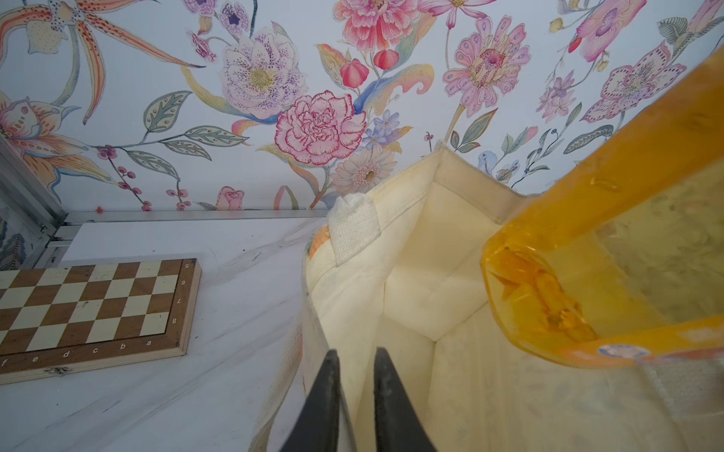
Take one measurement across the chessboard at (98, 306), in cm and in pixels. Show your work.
True size ≈ 12.8 cm
Opposite edges: (96, 265), (103, 367)
Size in pixels = sqrt((103 - 96)^2 + (367 - 265)^2) = 102 px
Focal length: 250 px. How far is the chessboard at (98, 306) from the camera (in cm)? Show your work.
Depth = focal length * true size / size in pixels = 250 * 12.8 / 102 = 31.4 cm
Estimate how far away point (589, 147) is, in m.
0.626
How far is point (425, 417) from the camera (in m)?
0.305
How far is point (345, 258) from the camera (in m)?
0.162
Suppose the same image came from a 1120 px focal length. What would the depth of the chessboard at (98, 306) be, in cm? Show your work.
Depth = focal length * true size / size in pixels = 1120 * 12.8 / 102 = 140.5 cm
